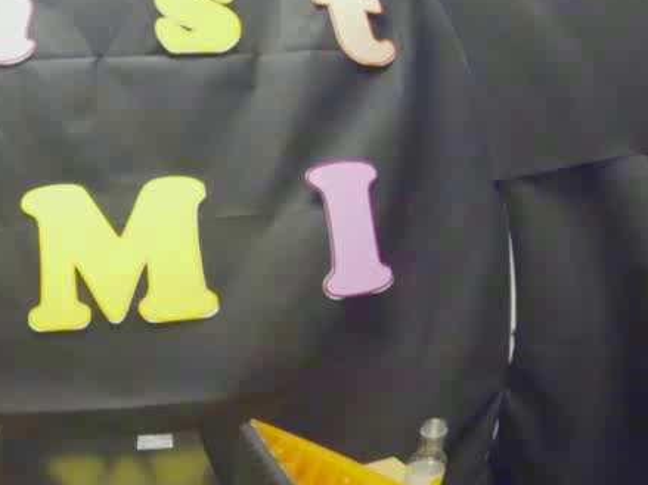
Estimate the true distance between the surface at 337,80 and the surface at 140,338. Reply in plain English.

I get 0.763 m.

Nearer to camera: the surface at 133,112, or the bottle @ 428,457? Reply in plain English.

the bottle @ 428,457

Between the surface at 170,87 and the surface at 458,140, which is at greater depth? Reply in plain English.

The surface at 458,140 is farther.

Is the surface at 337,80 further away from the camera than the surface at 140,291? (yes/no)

yes

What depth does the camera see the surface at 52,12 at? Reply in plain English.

Roughly 0.789 m from the viewpoint.

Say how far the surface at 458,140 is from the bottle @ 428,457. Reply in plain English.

Around 0.826 m.

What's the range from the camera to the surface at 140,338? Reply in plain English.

It's roughly 0.789 m from the lens.

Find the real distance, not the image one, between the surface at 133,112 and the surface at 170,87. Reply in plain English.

Somewhere around 0.102 m.

